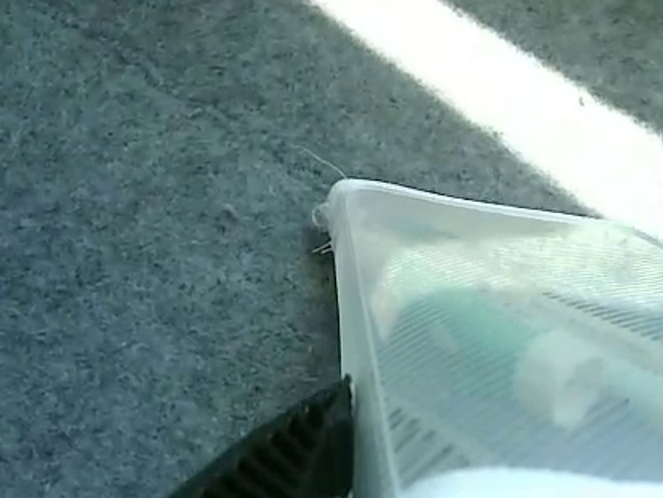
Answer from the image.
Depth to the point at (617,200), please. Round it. 11 inches
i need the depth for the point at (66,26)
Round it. 12 inches
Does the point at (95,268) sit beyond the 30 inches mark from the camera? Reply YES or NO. NO
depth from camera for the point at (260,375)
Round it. 11 inches
